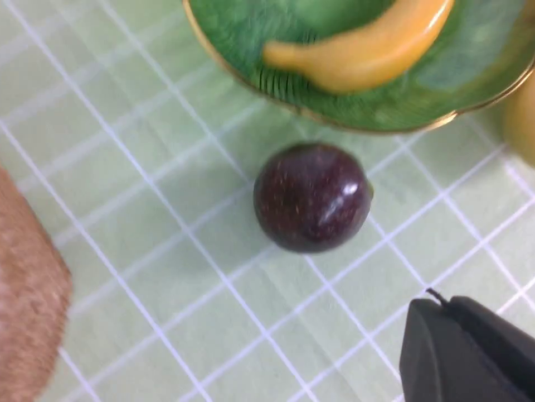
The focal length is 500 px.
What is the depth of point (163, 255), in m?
0.297
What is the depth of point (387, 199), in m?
0.327
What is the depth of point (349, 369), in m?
0.301
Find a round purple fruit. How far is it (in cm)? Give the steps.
Position in the image: (311, 195)
Edge pixels: (259, 224), (363, 171)
Size in the image = sqrt((363 - 259)**2 + (224 - 171)**2) = 117 px
Real size ~ 6.1 cm
Depth = focal length * real size / size in the image = 500 * 6.1 / 117 = 26.1 cm
